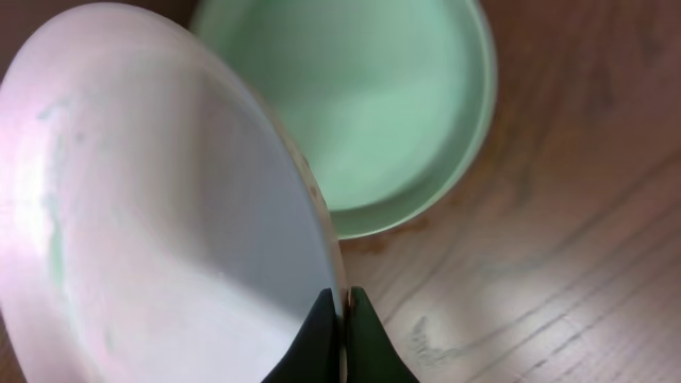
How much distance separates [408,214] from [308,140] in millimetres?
82

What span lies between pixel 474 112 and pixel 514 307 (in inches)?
5.19

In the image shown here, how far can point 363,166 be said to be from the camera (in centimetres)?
22.9

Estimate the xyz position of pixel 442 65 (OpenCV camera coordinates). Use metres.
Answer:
(0.064, -0.077, 0.212)

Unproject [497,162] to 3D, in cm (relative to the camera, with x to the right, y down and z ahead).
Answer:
(10.1, -1.8, 21.8)

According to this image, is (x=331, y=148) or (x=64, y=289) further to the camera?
(x=331, y=148)

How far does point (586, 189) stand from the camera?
0.689 feet

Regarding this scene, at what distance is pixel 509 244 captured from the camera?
22.3 cm

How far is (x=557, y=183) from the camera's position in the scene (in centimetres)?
21.3

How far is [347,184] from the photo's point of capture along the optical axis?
0.232 m

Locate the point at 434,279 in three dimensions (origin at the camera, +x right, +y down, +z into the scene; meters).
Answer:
(0.066, 0.061, 0.236)

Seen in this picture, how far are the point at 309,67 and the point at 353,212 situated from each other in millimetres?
100

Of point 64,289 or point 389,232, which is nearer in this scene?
point 64,289

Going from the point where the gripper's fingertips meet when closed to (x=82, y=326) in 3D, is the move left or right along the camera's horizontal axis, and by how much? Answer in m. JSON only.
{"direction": "left", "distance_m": 0.111}

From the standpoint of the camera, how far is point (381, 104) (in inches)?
8.74

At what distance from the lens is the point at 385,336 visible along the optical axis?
0.220 ft

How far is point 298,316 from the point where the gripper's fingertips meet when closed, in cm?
2.3

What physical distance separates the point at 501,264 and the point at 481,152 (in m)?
0.075

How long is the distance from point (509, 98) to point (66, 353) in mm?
265

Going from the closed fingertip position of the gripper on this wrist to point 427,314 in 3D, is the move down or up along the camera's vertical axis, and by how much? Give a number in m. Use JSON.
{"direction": "down", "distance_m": 0.052}

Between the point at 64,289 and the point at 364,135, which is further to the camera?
the point at 364,135

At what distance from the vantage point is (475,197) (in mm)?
223

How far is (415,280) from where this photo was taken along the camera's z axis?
238 millimetres

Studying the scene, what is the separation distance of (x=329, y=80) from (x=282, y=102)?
3.5 centimetres

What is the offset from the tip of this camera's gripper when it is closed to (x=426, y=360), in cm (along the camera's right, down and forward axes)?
(6.3, 8.6, 15.0)
